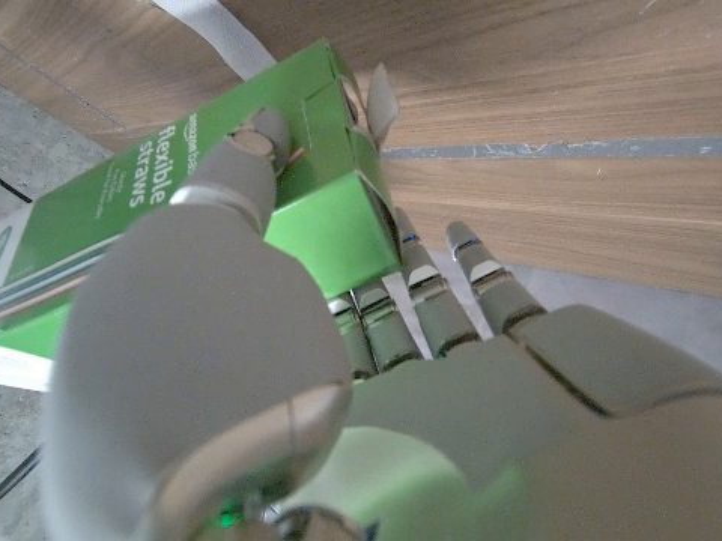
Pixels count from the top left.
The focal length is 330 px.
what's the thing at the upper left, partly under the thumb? green box of flexible straws
If you stretched a string from the box at [172, 166] straight to pixel [134, 190], how long would it be (centimetres)? Use a full sentence. The distance separating the box at [172, 166] and pixel [134, 190] is roughly 1.9 cm.
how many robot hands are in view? one
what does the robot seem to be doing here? gripping and handling a package
